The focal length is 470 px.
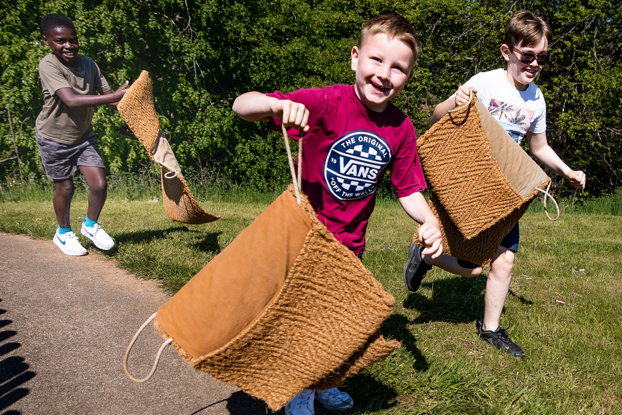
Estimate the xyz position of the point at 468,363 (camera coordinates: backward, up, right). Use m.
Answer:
(-2.93, -0.96, 0.98)

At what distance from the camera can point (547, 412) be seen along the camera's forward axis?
245 centimetres

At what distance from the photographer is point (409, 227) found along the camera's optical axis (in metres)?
7.11

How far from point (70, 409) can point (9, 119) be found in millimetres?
7368

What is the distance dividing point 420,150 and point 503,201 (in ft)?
2.09

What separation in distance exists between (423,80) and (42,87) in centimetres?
748

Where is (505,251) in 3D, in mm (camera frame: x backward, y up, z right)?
(-3218, -299, 1328)

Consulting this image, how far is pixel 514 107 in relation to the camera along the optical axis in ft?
10.3

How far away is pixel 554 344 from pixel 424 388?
4.17 ft

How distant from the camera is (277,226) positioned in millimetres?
1701

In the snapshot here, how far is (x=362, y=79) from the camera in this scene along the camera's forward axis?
7.11ft

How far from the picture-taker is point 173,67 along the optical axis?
29.0 ft

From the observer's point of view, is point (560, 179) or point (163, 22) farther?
point (560, 179)

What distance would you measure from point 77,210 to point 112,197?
1758 mm

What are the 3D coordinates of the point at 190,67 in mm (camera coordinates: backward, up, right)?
(-8820, 2630, -2276)

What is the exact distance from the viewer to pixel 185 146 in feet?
29.5

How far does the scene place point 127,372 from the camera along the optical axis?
5.76 feet

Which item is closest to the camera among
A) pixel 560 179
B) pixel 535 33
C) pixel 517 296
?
pixel 535 33

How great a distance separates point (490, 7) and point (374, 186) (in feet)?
32.4

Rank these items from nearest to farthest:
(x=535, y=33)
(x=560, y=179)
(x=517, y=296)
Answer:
(x=535, y=33), (x=517, y=296), (x=560, y=179)

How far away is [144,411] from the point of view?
2.33m

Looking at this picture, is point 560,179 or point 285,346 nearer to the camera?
point 285,346

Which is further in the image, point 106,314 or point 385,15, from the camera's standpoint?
point 106,314
